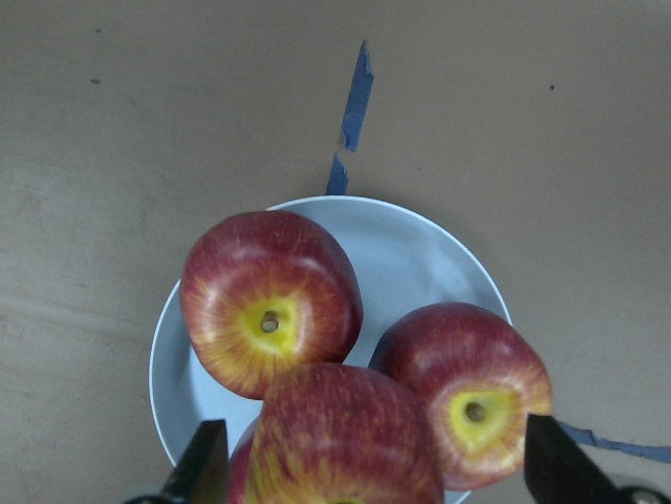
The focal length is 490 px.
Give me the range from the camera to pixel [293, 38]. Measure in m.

roughly 0.237m

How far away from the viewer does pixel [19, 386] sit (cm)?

roughly 25.1cm

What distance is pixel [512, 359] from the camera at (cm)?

roughly 19.1cm

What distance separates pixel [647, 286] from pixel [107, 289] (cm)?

roughly 28.3cm

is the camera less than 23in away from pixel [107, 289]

yes

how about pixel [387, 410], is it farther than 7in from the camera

no

